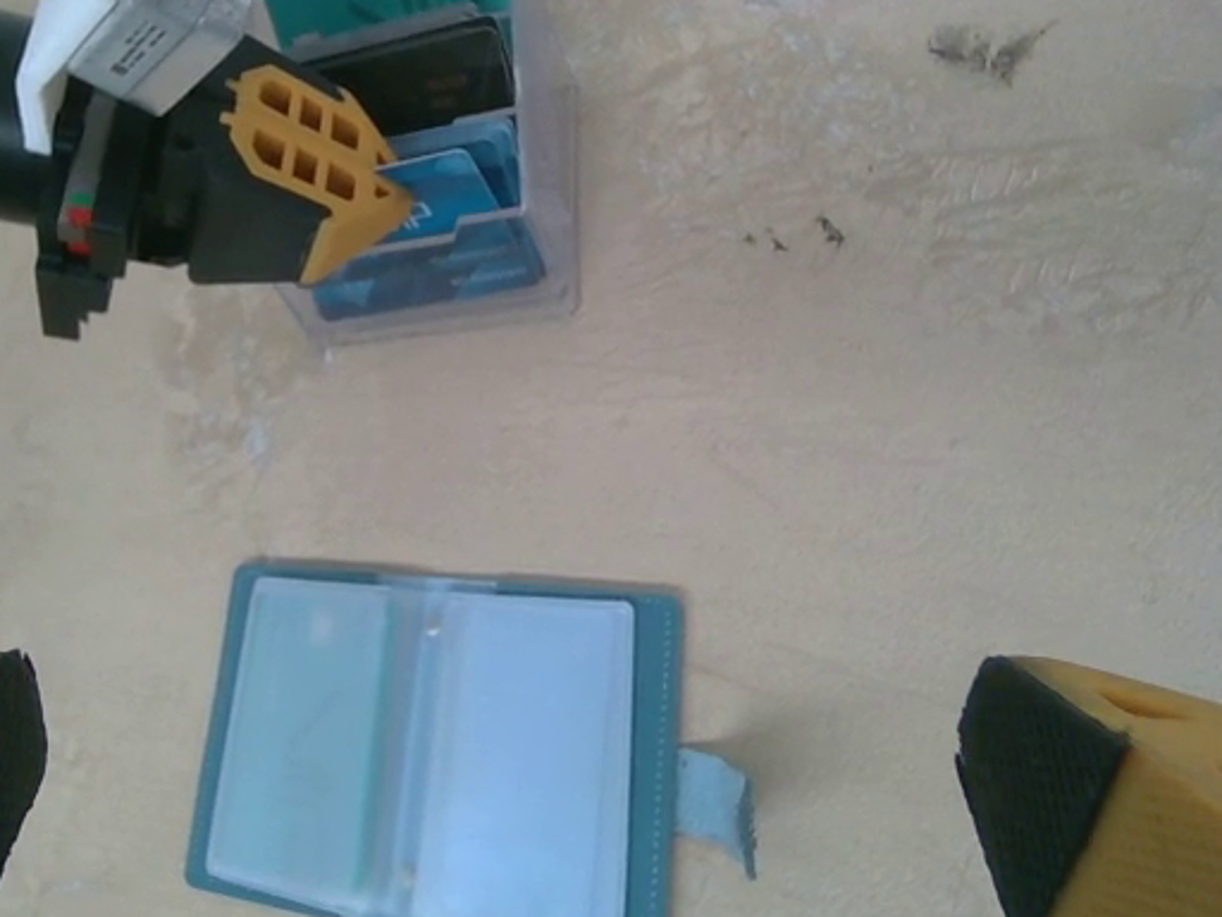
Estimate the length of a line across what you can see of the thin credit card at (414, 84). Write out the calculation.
Actual span ≈ 2.9 cm
Endpoints: (403, 39), (426, 127)
Span in the image = √((426 − 403)² + (127 − 39)²) = 91 px
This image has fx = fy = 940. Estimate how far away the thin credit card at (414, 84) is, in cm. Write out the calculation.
Distance from the camera = focal length × actual span / span in the image = 940 × 2.9 / 91 = 30.0 cm
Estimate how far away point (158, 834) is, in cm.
32.1
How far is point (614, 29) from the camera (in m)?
0.354
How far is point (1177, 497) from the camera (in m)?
0.240
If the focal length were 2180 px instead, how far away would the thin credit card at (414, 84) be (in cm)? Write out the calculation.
Distance from the camera = focal length × actual span / span in the image = 2180 × 2.9 / 91 = 69.5 cm
